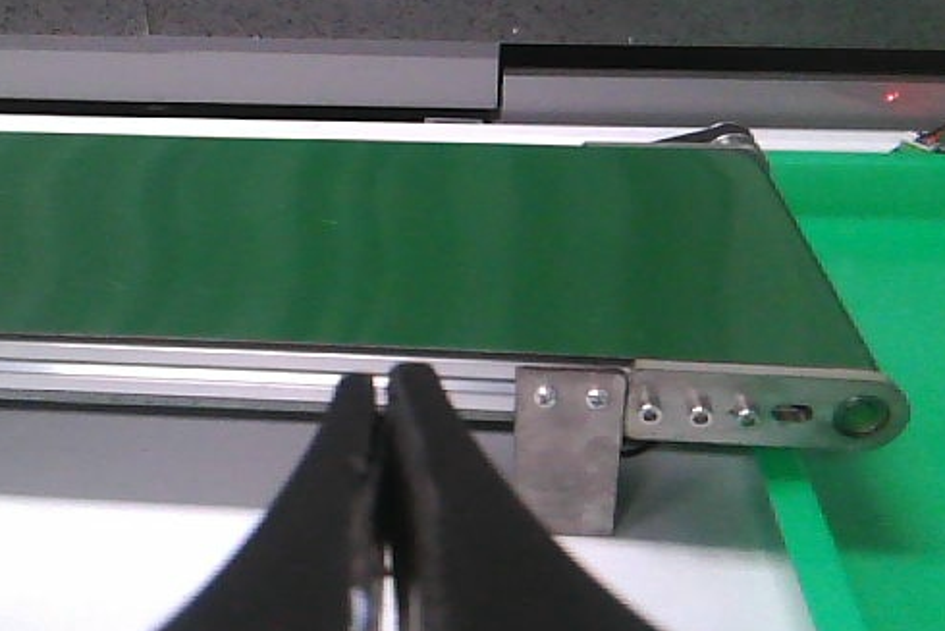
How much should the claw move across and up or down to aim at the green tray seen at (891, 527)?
0.166 m right; 0.147 m down

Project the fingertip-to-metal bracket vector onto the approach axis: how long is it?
0.156 m

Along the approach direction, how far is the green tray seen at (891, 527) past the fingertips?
0.160 m

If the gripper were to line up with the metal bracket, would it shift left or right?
right

